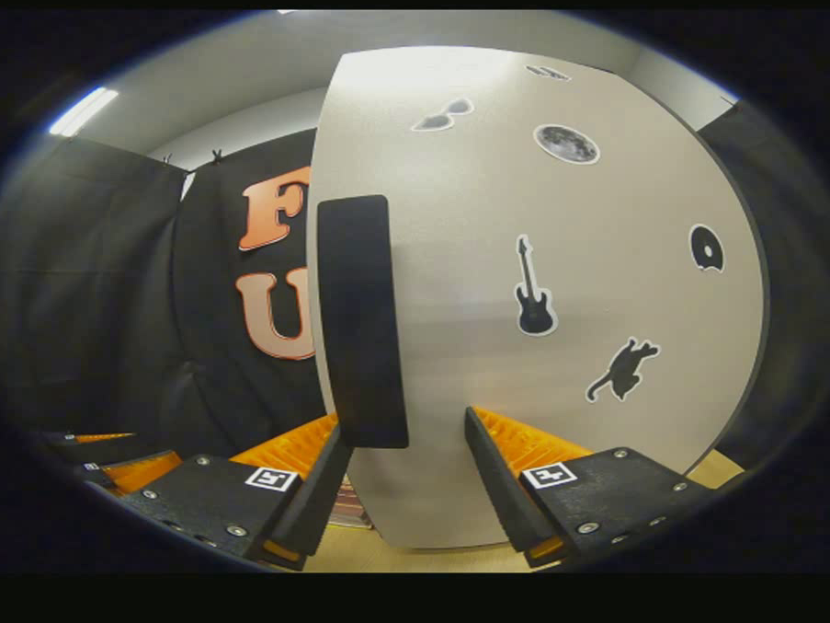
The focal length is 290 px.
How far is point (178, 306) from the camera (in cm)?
73.8
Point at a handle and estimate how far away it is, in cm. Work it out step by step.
Location: (360, 328)
Edges: (322, 327), (396, 321)
Size in pixels = √((396 − 322)² + (327 − 321)²) = 74 px
True size ≈ 3.0 cm
Depth = focal length × true size / size in pixels = 290 × 3.0 / 74 = 11.8 cm
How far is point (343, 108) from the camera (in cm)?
15.7
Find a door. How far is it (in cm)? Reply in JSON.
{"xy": [551, 403], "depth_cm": 14.1}
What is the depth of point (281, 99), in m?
1.031
